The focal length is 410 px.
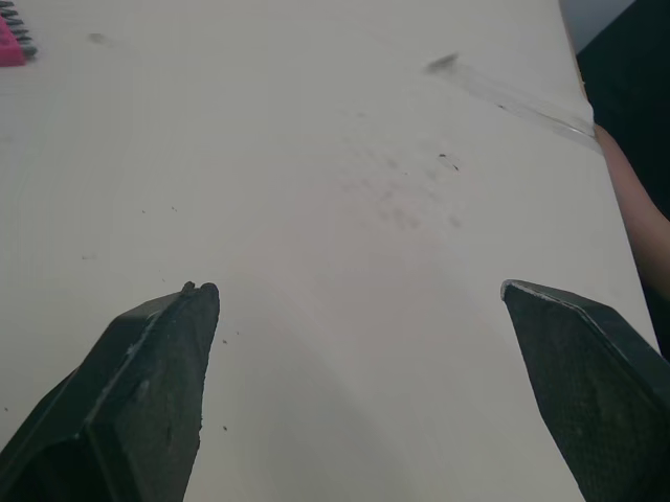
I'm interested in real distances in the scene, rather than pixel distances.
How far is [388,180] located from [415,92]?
9.4 cm

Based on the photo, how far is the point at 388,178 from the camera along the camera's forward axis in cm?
21.4

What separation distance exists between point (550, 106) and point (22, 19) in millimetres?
343

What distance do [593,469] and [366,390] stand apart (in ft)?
0.243

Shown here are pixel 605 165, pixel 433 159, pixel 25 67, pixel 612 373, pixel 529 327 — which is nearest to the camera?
pixel 612 373

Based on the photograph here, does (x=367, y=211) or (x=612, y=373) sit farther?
(x=367, y=211)

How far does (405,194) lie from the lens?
211 mm

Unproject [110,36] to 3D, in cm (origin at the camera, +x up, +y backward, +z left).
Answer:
(11.1, -21.0, 11.7)

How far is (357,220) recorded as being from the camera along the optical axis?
0.190 metres

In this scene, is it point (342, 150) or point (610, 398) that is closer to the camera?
point (610, 398)

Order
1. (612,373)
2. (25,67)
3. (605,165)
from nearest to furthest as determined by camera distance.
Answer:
(612,373) → (25,67) → (605,165)

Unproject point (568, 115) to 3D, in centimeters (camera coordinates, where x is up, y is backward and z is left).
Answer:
(10.9, -32.6, -18.5)

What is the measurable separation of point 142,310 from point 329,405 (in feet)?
0.231

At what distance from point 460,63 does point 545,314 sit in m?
0.290

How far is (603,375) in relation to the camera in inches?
2.57

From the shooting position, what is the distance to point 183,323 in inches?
3.10

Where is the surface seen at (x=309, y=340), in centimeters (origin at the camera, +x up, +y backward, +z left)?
(-3.0, -14.1, 1.0)

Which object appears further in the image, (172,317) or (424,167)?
(424,167)

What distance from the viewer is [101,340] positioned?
0.217ft

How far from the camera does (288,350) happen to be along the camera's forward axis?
135mm

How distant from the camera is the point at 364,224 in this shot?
19.0cm

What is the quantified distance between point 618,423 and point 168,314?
0.248ft

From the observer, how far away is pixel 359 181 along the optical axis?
20.6cm
